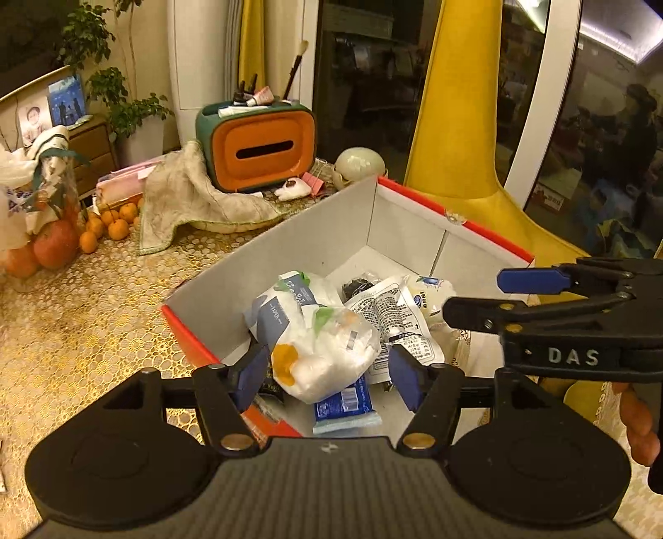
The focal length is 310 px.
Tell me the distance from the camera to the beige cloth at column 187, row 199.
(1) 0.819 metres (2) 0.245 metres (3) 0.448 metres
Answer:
3
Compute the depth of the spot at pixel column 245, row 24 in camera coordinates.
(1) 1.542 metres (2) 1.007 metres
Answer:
2
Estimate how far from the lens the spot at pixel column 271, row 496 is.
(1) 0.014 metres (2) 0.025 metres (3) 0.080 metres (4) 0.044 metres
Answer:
4
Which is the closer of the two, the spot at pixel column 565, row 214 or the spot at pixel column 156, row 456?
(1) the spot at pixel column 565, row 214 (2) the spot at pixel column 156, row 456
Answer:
2
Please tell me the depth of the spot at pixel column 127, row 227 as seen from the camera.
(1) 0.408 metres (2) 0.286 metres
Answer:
1
